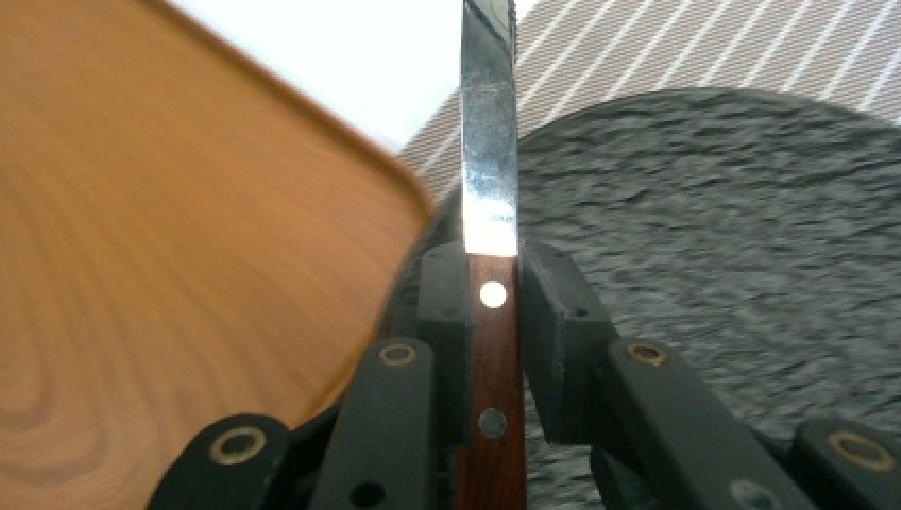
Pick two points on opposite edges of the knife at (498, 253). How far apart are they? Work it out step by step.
True size ≈ 1.0 cm
Edges: (466, 253), (517, 253)
Size in pixels = 517 − 466 = 51 px
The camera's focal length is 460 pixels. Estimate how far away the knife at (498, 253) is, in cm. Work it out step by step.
Depth = focal length × true size / size in pixels = 460 × 1.0 / 51 = 9.0 cm
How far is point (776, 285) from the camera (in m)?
0.141
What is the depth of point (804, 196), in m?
0.145
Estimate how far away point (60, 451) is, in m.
0.155
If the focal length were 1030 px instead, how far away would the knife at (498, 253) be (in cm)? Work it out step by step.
Depth = focal length × true size / size in pixels = 1030 × 1.0 / 51 = 20.2 cm
